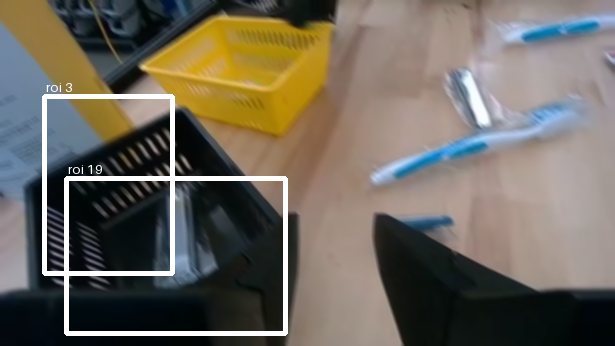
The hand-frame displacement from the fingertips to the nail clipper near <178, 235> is 9.7 centimetres to the left, 5.2 centimetres down and 8.2 centimetres forward.
